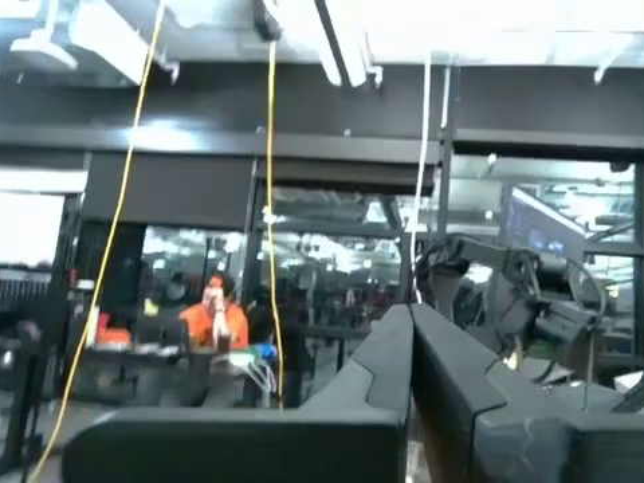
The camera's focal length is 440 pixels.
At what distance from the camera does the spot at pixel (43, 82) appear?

Approximately 395.3 centimetres.

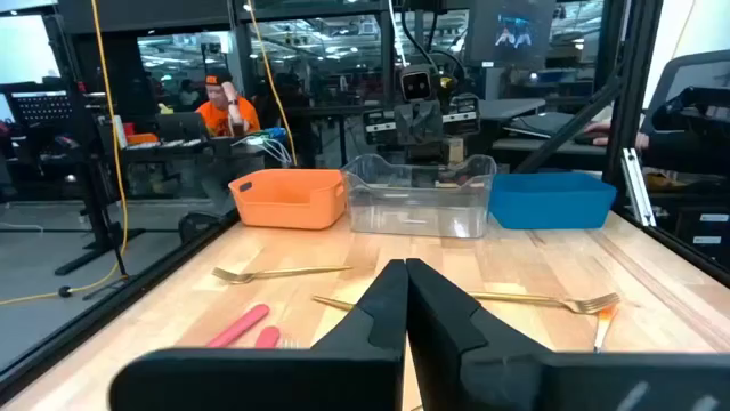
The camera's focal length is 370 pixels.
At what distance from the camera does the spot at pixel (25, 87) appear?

Approximately 200.7 centimetres.

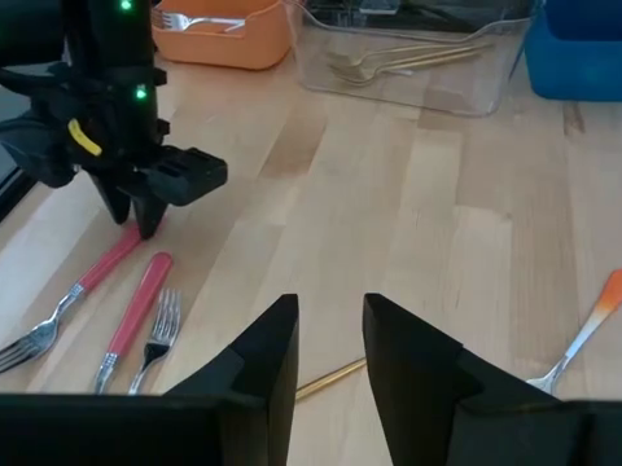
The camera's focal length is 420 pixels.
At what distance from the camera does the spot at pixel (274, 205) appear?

Approximately 39.5 centimetres.

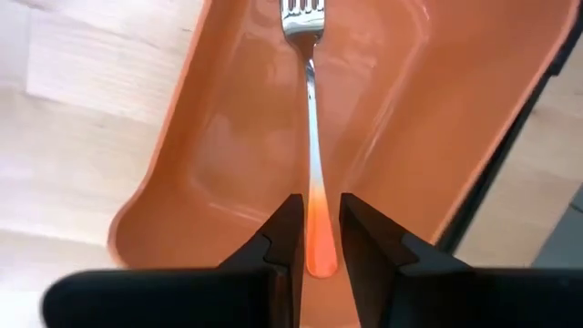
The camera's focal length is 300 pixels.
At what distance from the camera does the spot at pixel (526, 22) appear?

Approximately 12.8 centimetres.

